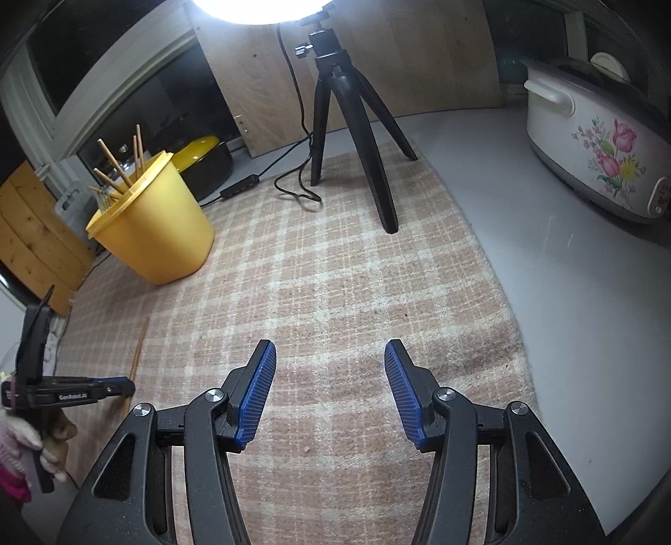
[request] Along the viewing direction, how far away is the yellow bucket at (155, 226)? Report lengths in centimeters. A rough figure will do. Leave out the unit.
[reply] 23
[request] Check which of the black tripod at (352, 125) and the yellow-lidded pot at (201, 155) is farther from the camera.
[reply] yellow-lidded pot
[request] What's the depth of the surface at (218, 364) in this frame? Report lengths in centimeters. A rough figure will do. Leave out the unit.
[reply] 21
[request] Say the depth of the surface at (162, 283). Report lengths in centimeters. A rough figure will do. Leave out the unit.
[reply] 31
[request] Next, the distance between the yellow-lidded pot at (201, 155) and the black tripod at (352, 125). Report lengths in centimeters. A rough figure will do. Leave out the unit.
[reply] 32
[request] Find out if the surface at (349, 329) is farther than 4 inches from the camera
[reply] Yes
